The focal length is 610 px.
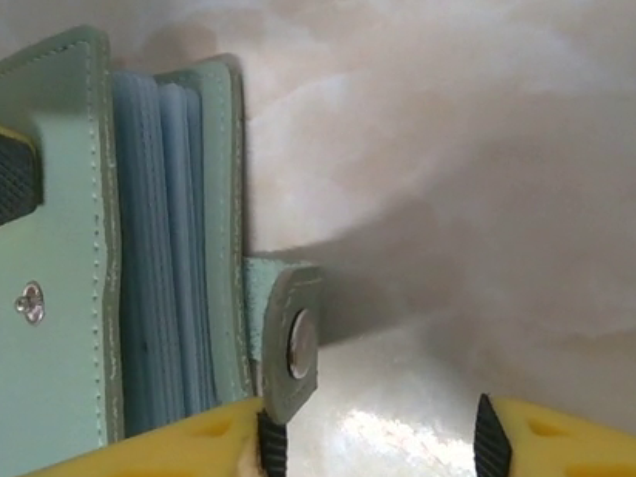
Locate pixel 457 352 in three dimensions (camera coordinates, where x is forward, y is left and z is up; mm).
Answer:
(106, -25, -20)

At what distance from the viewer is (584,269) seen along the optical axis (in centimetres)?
9.2

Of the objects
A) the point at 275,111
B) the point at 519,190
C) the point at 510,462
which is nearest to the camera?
the point at 510,462

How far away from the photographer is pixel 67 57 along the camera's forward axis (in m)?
0.119

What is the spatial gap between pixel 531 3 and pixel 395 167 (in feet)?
0.119

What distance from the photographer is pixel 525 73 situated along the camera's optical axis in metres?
0.094

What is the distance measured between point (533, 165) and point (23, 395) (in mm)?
114

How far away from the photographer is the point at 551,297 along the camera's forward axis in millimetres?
96

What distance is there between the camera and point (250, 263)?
0.130 m

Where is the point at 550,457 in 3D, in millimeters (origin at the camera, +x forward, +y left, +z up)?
(69, -27, -25)

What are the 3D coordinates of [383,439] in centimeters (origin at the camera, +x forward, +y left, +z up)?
(11.7, -1.3, -3.8)

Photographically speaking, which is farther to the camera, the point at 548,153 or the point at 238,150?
the point at 238,150

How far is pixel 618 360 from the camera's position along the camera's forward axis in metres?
0.091

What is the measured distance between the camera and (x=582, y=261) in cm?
9.2

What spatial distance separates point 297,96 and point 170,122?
0.090 ft

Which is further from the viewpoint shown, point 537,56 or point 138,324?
point 138,324

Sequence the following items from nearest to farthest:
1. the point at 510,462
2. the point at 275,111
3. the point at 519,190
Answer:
1. the point at 510,462
2. the point at 519,190
3. the point at 275,111

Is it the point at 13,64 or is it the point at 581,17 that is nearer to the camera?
the point at 581,17

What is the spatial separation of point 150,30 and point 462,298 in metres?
0.095

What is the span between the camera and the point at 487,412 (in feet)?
0.303

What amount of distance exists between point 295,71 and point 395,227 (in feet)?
0.123

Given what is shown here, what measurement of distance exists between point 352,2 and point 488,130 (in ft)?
0.120

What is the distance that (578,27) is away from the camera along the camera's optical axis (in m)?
0.089
